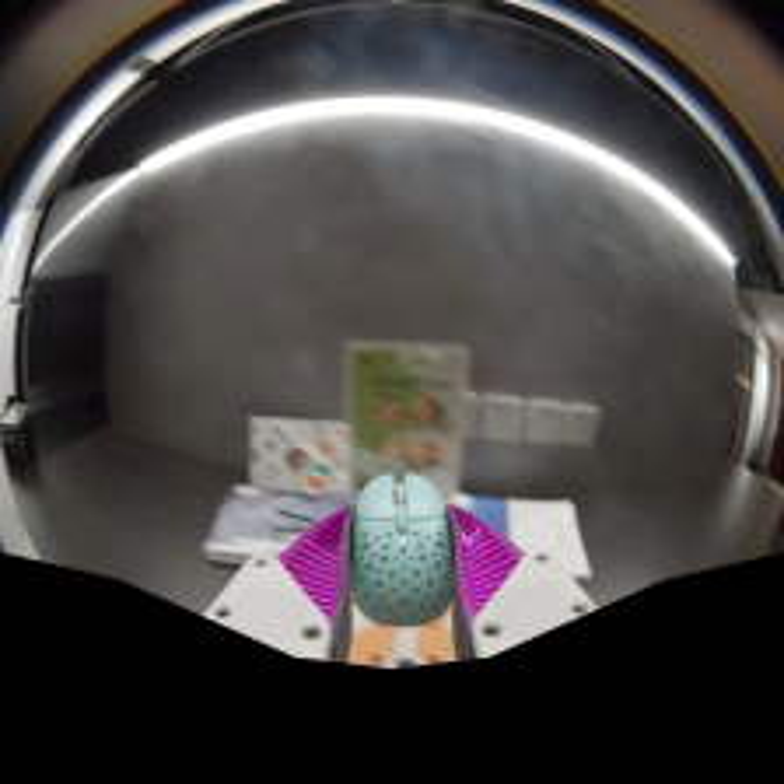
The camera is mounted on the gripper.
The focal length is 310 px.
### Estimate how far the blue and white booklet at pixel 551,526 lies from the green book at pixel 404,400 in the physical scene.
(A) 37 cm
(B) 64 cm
(A)

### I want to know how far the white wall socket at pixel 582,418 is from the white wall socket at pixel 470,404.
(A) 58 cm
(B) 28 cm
(B)

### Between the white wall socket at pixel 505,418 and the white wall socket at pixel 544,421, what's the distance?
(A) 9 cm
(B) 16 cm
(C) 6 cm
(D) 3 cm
(A)

